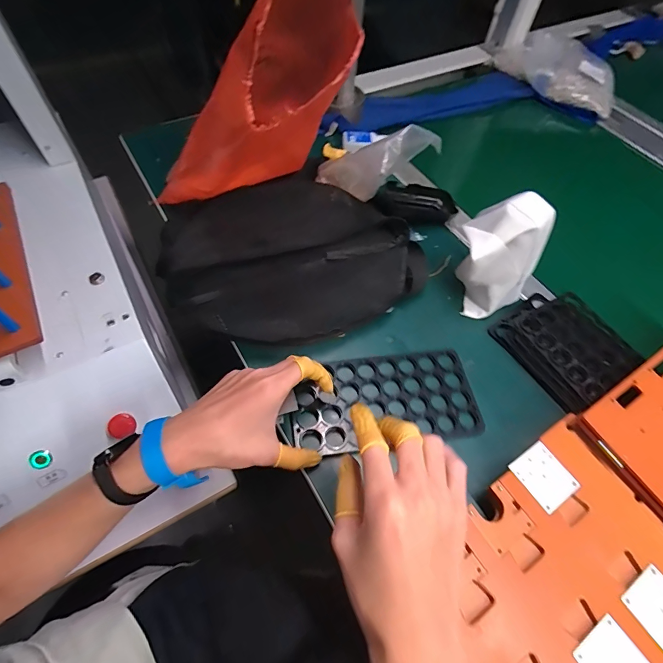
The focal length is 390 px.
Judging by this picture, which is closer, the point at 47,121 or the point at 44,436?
the point at 44,436

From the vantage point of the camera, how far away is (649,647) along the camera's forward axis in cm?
28.9

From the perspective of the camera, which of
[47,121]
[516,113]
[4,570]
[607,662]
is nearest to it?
[607,662]

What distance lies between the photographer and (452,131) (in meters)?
1.058

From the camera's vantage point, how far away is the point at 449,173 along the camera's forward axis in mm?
1179

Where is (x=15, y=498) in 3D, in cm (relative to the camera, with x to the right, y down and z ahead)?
(-35.0, 18.5, 43.0)

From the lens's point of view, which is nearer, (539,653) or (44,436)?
(539,653)

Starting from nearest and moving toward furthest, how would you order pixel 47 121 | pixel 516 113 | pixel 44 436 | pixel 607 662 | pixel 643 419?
1. pixel 607 662
2. pixel 643 419
3. pixel 44 436
4. pixel 47 121
5. pixel 516 113

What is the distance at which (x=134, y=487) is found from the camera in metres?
0.326

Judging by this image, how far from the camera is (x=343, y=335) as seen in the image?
449 mm

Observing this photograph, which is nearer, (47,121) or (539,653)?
(539,653)

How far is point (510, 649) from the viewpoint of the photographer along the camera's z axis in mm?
285

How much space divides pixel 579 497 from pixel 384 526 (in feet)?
0.726

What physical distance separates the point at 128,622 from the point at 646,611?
0.473 metres

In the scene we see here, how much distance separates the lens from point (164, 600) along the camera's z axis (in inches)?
17.16

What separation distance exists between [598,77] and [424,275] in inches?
24.88

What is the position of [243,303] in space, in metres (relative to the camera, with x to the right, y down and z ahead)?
(-0.104, -0.033, 0.457)

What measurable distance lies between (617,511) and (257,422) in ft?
1.049

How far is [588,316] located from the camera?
469 millimetres

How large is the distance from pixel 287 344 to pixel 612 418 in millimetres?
323

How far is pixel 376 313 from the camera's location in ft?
1.514

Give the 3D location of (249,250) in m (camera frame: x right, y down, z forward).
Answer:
(-0.100, -0.098, 0.470)

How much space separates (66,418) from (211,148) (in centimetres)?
34.2
